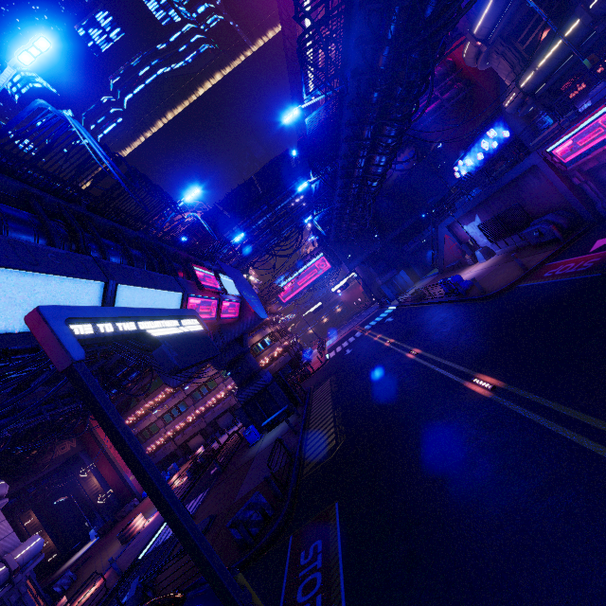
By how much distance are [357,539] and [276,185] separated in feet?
104

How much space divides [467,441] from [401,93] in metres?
14.6

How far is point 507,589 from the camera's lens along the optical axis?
14.7ft

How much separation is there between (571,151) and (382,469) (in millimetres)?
16417

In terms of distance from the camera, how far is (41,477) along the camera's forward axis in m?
33.6

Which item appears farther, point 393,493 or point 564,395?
point 393,493

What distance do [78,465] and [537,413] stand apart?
154ft

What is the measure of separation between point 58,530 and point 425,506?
4990 cm

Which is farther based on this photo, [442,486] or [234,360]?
[234,360]

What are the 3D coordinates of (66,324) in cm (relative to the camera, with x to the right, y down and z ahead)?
(-356, 32, 457)

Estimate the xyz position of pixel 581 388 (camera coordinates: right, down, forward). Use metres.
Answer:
(6.28, 1.93, 6.83)

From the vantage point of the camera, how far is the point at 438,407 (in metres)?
10.2

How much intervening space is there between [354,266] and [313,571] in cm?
3931

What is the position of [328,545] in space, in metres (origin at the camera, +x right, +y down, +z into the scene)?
(0.65, 6.33, 7.90)

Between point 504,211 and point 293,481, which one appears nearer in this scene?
point 293,481

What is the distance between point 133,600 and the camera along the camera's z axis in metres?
10.6

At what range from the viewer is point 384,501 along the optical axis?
7.93m

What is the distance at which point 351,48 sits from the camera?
38.7 feet

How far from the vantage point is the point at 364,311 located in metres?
63.8

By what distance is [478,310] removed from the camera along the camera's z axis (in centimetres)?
1609

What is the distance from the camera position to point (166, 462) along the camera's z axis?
41.0 m

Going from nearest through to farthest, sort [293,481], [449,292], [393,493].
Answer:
[393,493] < [293,481] < [449,292]

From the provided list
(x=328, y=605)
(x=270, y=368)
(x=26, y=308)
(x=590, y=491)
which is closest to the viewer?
(x=590, y=491)
